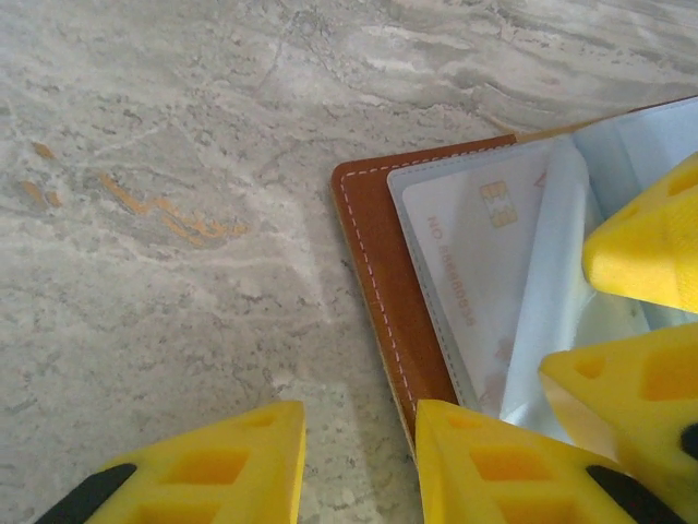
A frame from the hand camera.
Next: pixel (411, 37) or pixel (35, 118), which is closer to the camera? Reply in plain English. Closer: pixel (35, 118)
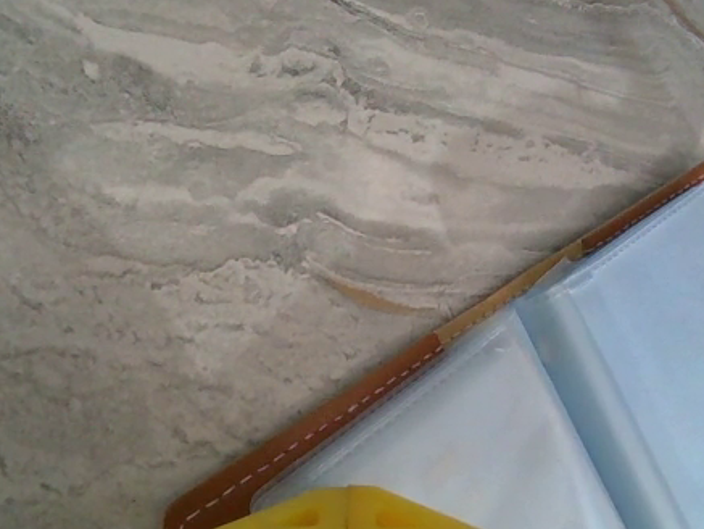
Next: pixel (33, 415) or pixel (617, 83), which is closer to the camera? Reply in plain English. Closer: pixel (33, 415)
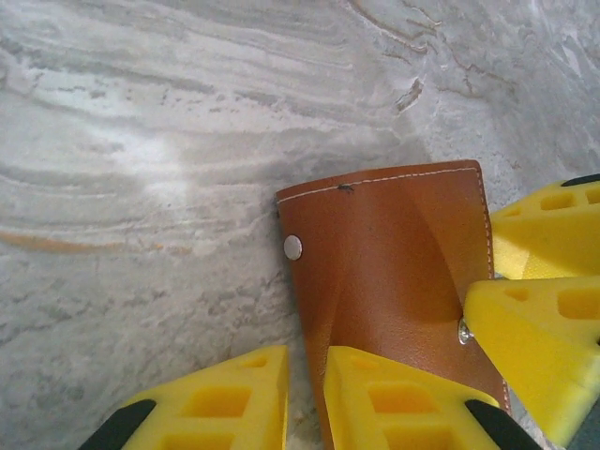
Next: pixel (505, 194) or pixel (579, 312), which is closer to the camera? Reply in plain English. Closer: pixel (579, 312)
